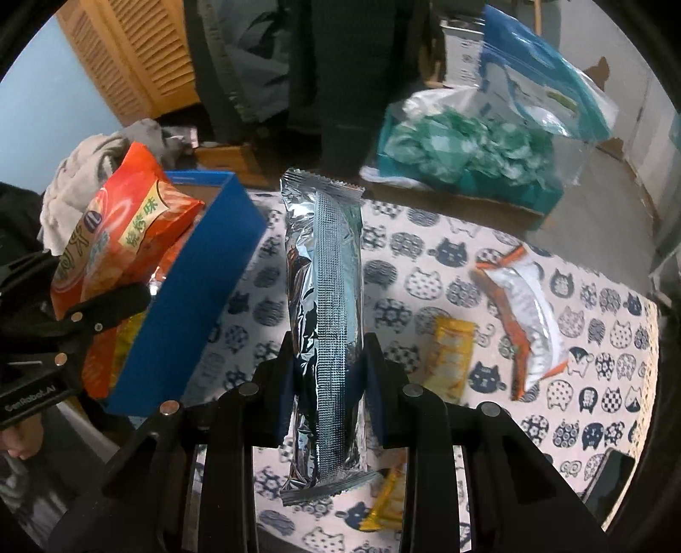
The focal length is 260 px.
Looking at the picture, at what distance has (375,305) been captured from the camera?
0.288m

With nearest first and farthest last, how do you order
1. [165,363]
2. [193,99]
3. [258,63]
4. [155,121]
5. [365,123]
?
[165,363], [365,123], [258,63], [193,99], [155,121]

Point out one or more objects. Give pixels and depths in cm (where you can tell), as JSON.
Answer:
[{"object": "long silver foil snack pack", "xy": [325, 323], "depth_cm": 9.9}, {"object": "cat-print tablecloth", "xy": [596, 341]}, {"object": "yellow snack pack", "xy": [450, 353], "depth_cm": 22.4}, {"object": "orange-and-silver pack", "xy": [527, 314], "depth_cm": 19.6}, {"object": "bag", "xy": [124, 238], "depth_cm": 9.6}]

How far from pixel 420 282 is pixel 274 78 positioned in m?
0.529

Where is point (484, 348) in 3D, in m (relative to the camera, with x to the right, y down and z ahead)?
(0.169, 0.080, 0.242)

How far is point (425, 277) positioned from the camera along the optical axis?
0.289 m

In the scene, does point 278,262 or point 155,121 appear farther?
point 155,121

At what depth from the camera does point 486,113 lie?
14.73 inches

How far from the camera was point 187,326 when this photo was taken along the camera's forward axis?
267mm

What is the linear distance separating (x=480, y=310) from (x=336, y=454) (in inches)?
9.45

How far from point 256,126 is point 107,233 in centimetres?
60.0

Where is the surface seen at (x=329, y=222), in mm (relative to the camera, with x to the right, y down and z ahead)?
(0, -22, 111)

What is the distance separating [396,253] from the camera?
30.5cm

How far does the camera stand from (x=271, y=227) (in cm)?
36.7

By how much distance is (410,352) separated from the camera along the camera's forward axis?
260mm

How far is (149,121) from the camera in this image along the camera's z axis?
0.666 metres

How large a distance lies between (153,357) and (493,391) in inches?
14.36

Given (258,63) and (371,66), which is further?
(258,63)
